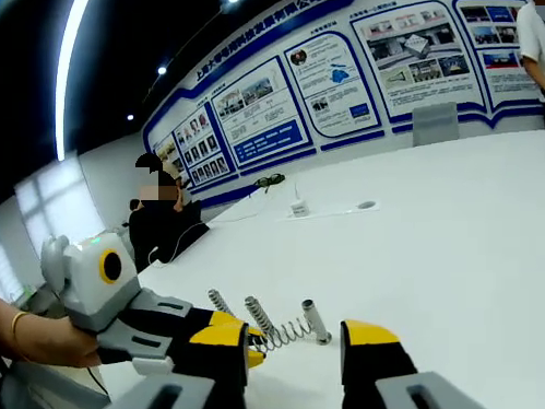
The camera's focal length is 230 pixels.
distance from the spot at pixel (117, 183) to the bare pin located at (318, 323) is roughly 4.99 m
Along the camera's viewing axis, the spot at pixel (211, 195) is 3.78 m out.
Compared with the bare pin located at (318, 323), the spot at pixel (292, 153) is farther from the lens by 2.39 m.
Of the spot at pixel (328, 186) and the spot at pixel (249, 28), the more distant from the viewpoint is the spot at pixel (249, 28).
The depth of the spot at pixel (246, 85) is 2.48 m.
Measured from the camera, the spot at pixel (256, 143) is 2.80 m away.
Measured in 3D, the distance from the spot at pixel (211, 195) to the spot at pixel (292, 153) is 1.78 m.
